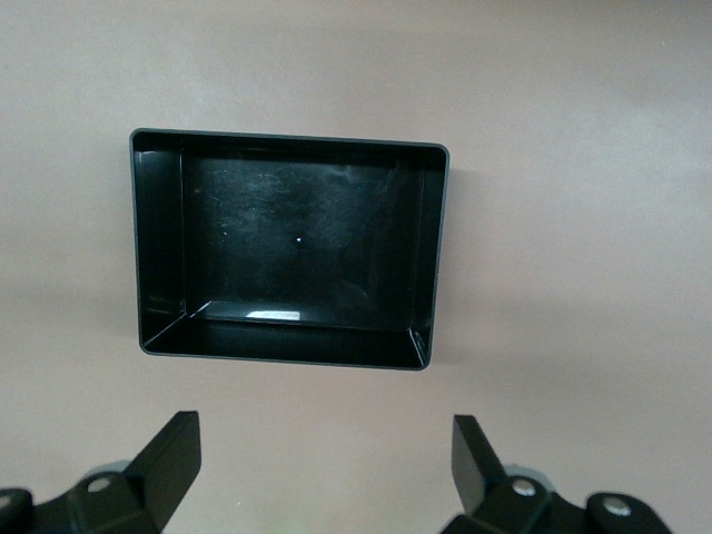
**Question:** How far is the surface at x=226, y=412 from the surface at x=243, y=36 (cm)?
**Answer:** About 48.5 cm, straight-line.

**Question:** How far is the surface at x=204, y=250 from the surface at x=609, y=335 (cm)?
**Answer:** About 54.2 cm, straight-line.

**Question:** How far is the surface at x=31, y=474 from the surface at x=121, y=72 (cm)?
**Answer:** About 57.8 cm, straight-line.

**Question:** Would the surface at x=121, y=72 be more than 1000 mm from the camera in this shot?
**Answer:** no

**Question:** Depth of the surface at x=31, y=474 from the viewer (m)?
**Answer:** Roughly 0.621 m from the viewpoint.

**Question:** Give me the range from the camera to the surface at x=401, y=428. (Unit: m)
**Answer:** I'd say 0.599 m.

